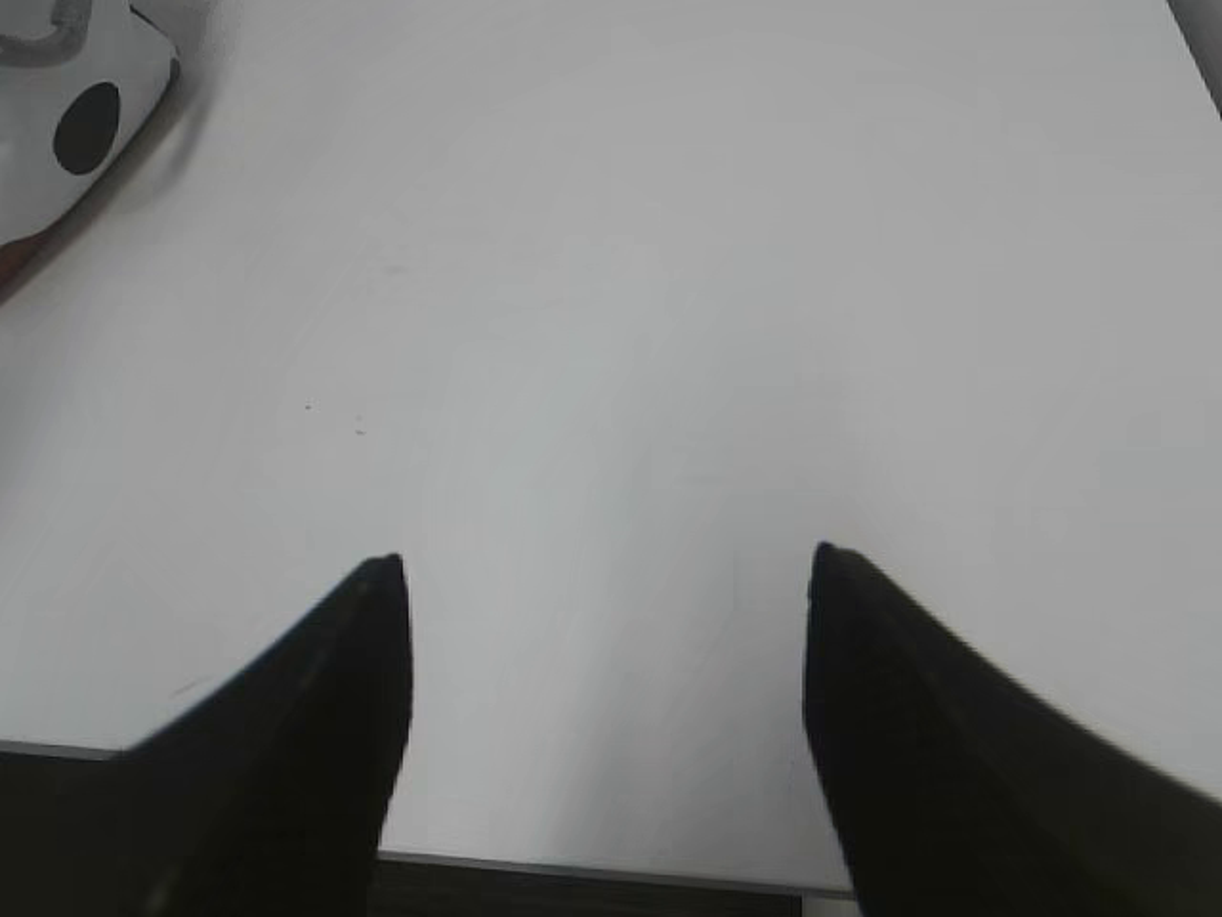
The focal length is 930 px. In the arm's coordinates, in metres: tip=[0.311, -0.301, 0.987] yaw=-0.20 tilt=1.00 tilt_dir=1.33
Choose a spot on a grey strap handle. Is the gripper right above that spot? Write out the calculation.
Grey strap handle: at (62, 46)
Spot straight below the gripper: (552, 874)
Error right in the picture ≈ -0.223 m
Error up in the picture ≈ 0.323 m
Picture right, in the arm's axes = (cos(yaw), sin(yaw)) = (cos(-0.20), sin(-0.20)) = (0.980, -0.199)
Picture up, in the arm's axes = (-sin(yaw), cos(yaw)) = (0.199, 0.980)
Move = error right × picture right + error up × picture up = -0.223 × (0.980, -0.199) + 0.323 × (0.199, 0.980) = (-0.154, 0.361) m
Target = tip + move = (0.311, -0.301) + (-0.154, 0.361) = (0.157, 0.060) m
Length of the move = √((-0.154)² + 0.361²) = 0.392 m
Lined up (within 0.02 m)? 0.392 ≥ 0.02, so no
